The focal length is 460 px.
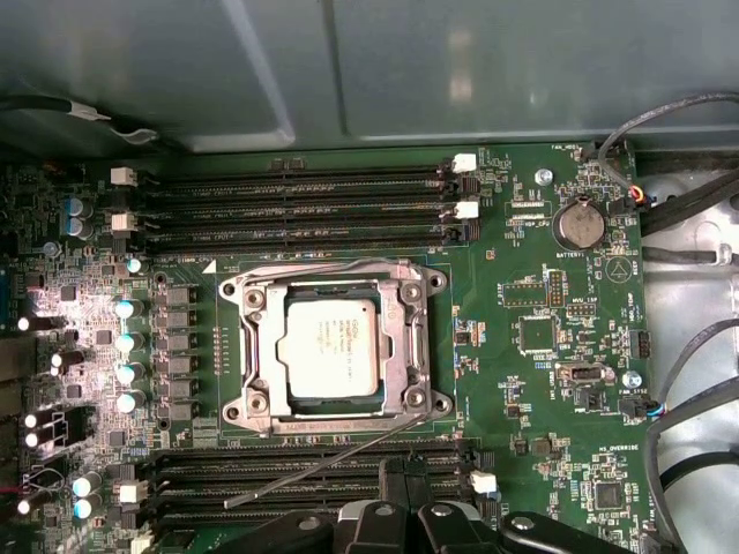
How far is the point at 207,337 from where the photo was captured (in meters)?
0.207

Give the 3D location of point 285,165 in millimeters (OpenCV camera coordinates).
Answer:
(-38, -54, 211)

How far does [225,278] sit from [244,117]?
0.071 meters

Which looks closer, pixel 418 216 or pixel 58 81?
pixel 58 81

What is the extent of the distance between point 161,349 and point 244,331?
0.040 meters

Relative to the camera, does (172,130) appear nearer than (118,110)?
No

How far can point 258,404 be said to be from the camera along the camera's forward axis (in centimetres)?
20.1

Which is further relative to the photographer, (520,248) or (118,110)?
(520,248)

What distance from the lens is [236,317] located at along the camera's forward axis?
20.8 centimetres

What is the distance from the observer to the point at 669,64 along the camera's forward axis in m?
0.148

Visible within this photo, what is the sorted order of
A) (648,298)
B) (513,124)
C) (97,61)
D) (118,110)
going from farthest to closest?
(648,298)
(513,124)
(118,110)
(97,61)

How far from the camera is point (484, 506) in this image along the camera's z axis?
19.7 cm

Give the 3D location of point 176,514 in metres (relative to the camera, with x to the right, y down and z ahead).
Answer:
(-0.085, 0.102, 0.200)

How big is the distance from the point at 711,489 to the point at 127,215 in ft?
0.976

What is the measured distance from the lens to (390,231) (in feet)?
0.683

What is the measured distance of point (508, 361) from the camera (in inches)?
8.16

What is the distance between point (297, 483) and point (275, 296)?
0.273ft

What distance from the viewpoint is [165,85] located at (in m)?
0.156

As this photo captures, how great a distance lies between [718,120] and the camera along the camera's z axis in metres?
0.197

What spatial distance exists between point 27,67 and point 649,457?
27.6 centimetres

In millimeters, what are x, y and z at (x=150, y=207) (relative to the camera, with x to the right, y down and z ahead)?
(-97, -34, 203)

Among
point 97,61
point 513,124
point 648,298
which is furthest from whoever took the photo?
point 648,298

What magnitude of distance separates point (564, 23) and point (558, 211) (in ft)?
0.326
